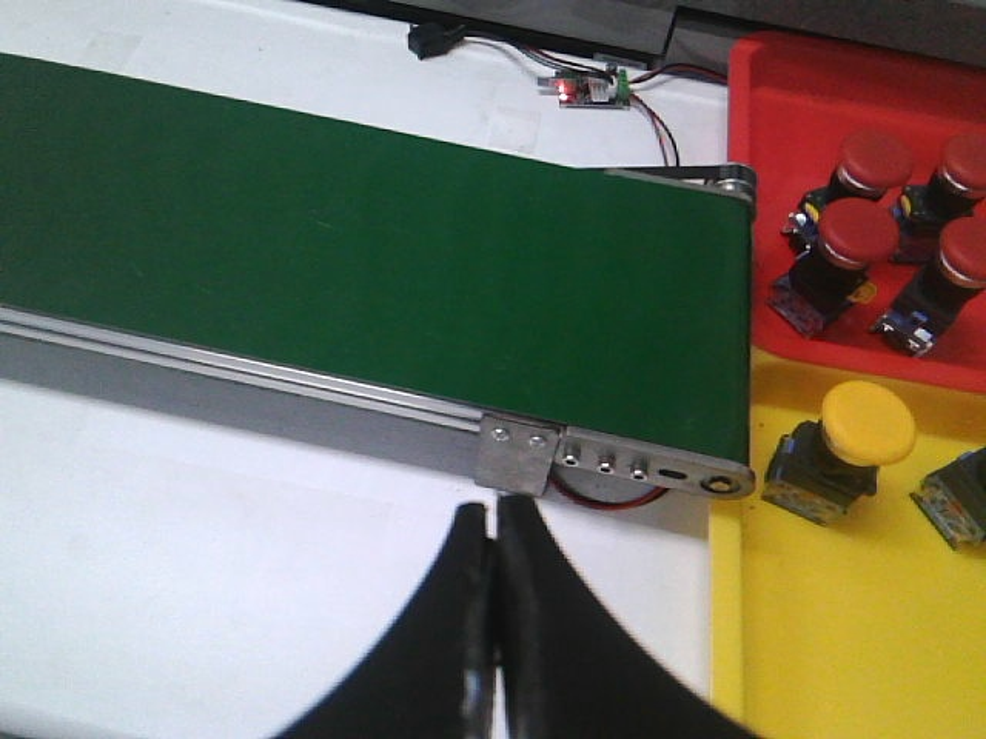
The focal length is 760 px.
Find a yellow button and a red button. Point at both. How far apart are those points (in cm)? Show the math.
Yellow button: pixel (868, 422), depth: about 31.0 cm
Red button: pixel (878, 160), depth: about 39.2 cm
Difference across the image: about 13.5 cm
Depth difference = 39.2 - 31.0 = 8.2 cm
Total distance = sqrt(difference across the image^2 + depth difference^2) = sqrt(13.5^2 + 8.2^2) = 15.8 cm
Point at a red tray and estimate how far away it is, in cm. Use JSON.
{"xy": [803, 91], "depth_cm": 52.3}
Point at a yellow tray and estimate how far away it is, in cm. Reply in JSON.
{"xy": [851, 622], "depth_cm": 34.2}
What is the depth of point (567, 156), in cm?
49.5
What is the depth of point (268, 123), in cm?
38.8
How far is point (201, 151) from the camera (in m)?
0.38
